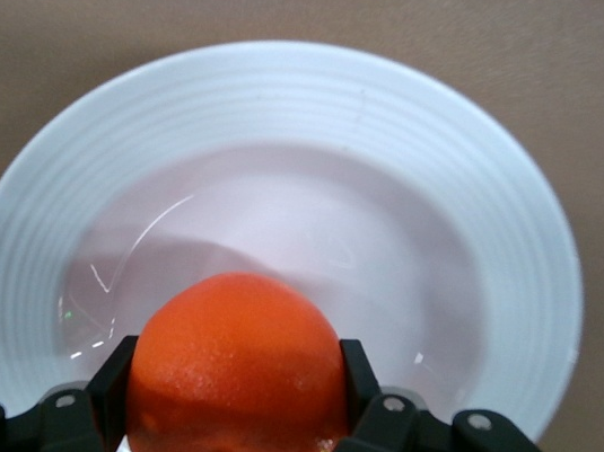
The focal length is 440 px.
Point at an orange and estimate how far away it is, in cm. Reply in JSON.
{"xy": [235, 372], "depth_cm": 11.8}
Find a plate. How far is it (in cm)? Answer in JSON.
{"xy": [278, 102], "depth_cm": 14.2}
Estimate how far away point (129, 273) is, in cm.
17.4
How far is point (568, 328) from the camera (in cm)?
15.1
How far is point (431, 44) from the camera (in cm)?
15.2
